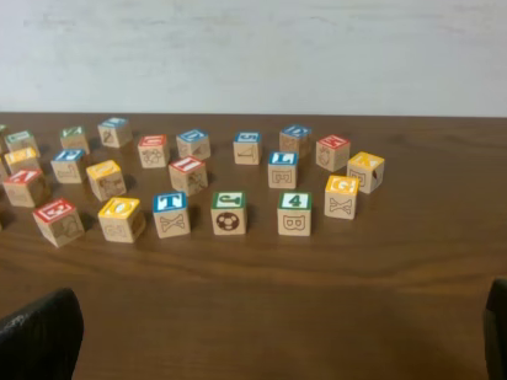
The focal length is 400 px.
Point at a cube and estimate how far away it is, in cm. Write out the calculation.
Location: (366, 165)
Edge pixels: (347, 166), (382, 178)
Size in the image = √((382 − 347)² + (178 − 166)²) = 37 px
Actual size ≈ 4.0 cm
Distance from the camera = focal length × actual size / size in the image = 400 × 4.0 / 37 = 43.2 cm
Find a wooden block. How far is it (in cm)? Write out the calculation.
Location: (171, 210)
Edge pixels: (167, 193), (174, 235)
Size in the image = √((174 − 167)² + (235 − 193)²) = 43 px
Actual size ≈ 4.1 cm
Distance from the camera = focal length × actual size / size in the image = 400 × 4.1 / 43 = 38.1 cm
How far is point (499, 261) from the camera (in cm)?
34.0
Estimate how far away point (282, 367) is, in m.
0.262
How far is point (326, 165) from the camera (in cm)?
47.6
